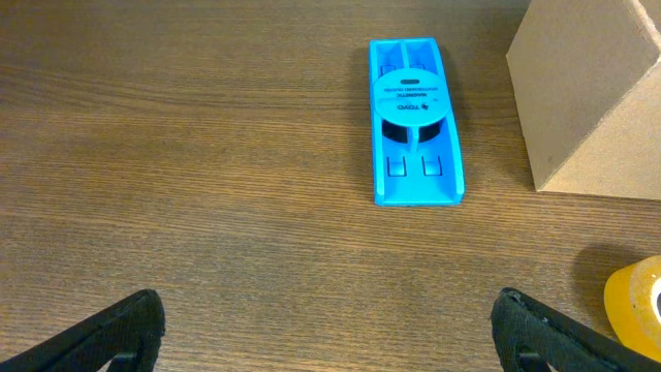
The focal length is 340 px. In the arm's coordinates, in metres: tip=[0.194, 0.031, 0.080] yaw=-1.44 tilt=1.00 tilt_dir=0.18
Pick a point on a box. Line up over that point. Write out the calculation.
Box: pixel (584, 56)
Going straight down, the gripper lands at: (341, 344)
Gap right in the image ≈ 0.130 m
Gap up in the image ≈ 0.128 m
Image right, in the arm's axes = (cos(yaw), sin(yaw)) = (cos(-1.44), sin(-1.44)) = (0.130, -0.991)
Image up, in the arm's axes = (-sin(yaw), cos(yaw)) = (0.991, 0.130)
Move = gap right × image right + gap up × image up = 0.130 × (0.130, -0.991) + 0.128 × (0.991, 0.130) = (0.144, -0.112) m
Goal = tip + move = (0.194, 0.031) + (0.144, -0.112) = (0.338, -0.081) m
Distance to move = √(0.144² + (-0.112)²) = 0.182 m
Lined up before the move (within 0.02 m)? 0.182 ≥ 0.02, so no
